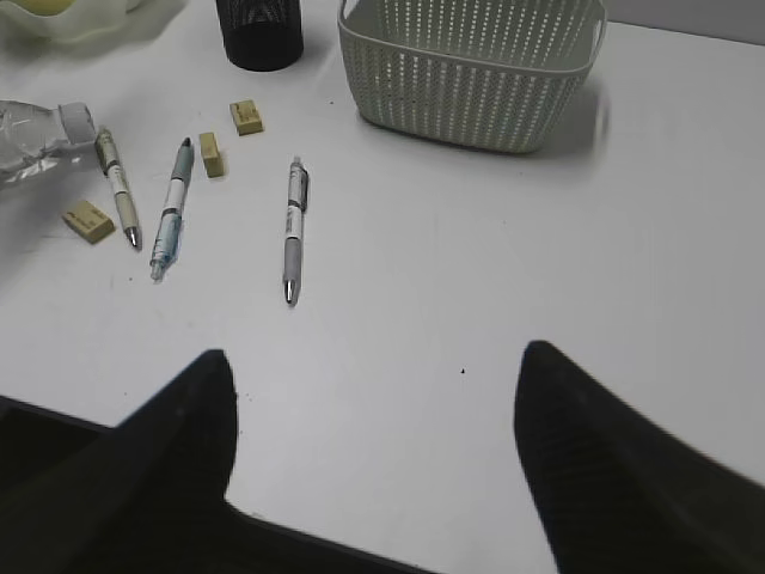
- Which way, up or down in the wrist camera picture, should the jaws move so they point straight at the basket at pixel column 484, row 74?
- up
- Which side would I find the basket on relative to my fingers, left or right?
- right
- How much does the wrist need to advance for the fingertips to be even with the basket, in centimetres?
- roughly 35.2 cm
